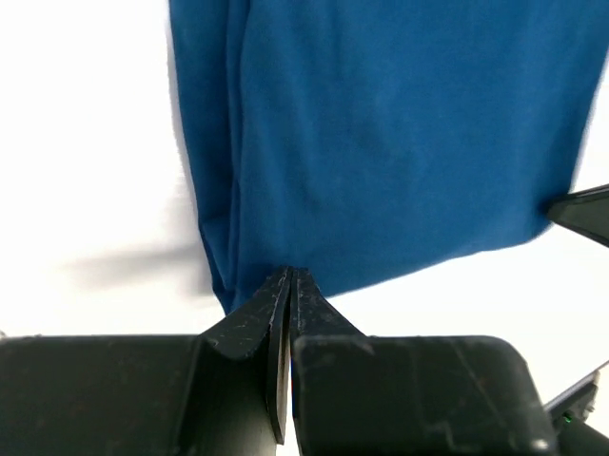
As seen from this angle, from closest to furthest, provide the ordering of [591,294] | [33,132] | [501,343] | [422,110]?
1. [501,343]
2. [33,132]
3. [422,110]
4. [591,294]

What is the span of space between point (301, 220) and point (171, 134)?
0.064 meters

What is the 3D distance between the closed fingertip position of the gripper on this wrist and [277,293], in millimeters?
39

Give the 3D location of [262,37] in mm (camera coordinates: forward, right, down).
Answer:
(127, -15, -67)

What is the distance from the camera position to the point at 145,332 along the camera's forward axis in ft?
0.538

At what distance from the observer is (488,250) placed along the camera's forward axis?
265 millimetres

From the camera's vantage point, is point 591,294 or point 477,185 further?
point 591,294

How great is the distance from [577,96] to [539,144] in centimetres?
4.0

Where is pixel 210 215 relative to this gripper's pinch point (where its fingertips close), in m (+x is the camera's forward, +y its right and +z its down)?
(0.004, -0.034, -0.024)

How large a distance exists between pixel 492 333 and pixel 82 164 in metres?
0.338

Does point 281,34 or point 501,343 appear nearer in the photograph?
point 501,343

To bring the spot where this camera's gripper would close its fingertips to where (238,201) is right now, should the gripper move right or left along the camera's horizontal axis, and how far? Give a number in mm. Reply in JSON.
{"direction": "left", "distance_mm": 22}

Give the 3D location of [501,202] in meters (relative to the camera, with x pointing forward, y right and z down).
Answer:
(0.237, 0.125, -0.020)

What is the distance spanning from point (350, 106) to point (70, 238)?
12.2cm

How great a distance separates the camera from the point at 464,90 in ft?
0.624

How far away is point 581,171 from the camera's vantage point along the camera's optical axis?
313 mm

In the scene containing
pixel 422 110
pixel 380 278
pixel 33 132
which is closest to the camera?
pixel 33 132

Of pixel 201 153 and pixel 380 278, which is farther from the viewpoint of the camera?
pixel 380 278

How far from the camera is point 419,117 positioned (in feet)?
0.590

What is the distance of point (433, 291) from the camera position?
0.266 m

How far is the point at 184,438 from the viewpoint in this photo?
0.109ft

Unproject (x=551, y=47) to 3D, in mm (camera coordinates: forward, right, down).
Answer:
(209, 139, -106)

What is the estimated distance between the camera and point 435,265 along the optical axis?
257 mm

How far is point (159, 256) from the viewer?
0.512 ft

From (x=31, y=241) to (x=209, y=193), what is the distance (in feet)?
0.212

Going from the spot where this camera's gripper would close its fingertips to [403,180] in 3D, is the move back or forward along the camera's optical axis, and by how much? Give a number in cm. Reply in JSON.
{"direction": "forward", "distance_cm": 3.9}
